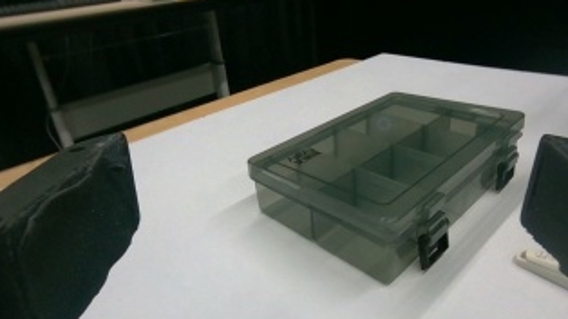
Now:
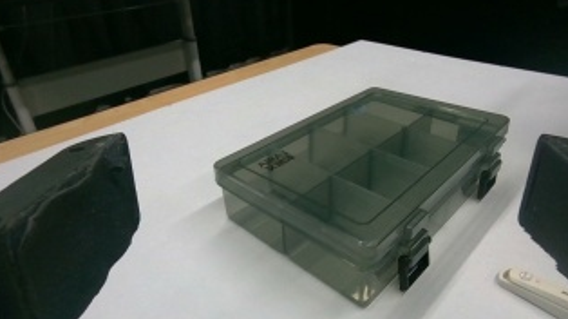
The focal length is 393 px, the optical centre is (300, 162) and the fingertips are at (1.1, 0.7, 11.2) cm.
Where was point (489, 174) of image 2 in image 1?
[506, 166]
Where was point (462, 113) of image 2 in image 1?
[478, 111]
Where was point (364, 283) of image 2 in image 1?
[387, 262]
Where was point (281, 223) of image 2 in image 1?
[309, 210]
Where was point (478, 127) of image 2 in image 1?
[494, 123]
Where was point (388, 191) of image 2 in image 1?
[407, 178]
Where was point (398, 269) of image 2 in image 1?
[419, 249]
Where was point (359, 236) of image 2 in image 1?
[380, 214]
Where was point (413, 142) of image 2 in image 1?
[432, 138]
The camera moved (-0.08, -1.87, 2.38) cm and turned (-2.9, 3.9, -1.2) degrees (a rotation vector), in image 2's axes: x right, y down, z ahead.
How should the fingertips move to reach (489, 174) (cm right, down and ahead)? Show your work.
In image 1: (506, 166)
Lens distortion: small
With the camera's turn undone = (506, 166) rotated by (2.9, -3.9, 1.2) degrees = (473, 150)
Parallax in y = 150 - 174 = -24 px
Pixels from centre = 150 - 162 = -12 px
Depth = (focal length * move down - pixels from centre * move ahead) / parallax = (393 * (-1.87) - (-12) * 2.38) / (-24) = (-734.91 - (-28.56)) / (-24) = -706.35 / (-24) = 29.4 cm
Right of the camera = (x - centre x) * depth / focal length = (489 - 300) * 29.4 / 393 = 14.1 cm
Down from the camera = (y - centre y) * depth / focal length = (174 - 162) * 29.4 / 393 = 0.9 cm
Offset = (right, down, depth) - fingertips = (14.1, 0.9, 29.4) - (1.1, 0.7, 11.2) = (13.0, 0.2, 18.2) cm
Between the fingers? no
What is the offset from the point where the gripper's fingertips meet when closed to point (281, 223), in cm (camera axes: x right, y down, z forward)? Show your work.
In image 1: (309, 210)
Lens distortion: small
With the camera's turn undone = (309, 210) rotated by (2.9, -3.9, 1.2) degrees = (281, 190)
Parallax in y = 190 - 223 = -33 px
Pixels from centre = 190 - 162 = 28 px
Depth = (focal length * move down - pixels from centre * move ahead) / parallax = (393 * (-1.87) - 28 * 2.38) / (-33) = (-734.91 - 66.64) / (-33) = -801.55 / (-33) = 24.3 cm
Right of the camera = (x - centre x) * depth / focal length = (281 - 300) * 24.3 / 393 = -1.2 cm
Down from the camera = (y - centre y) * depth / focal length = (223 - 162) * 24.3 / 393 = 3.8 cm
Offset = (right, down, depth) - fingertips = (-1.2, 3.8, 24.3) - (1.1, 0.7, 11.2) = (-2.3, 3.1, 13.1) cm
Between the fingers? no
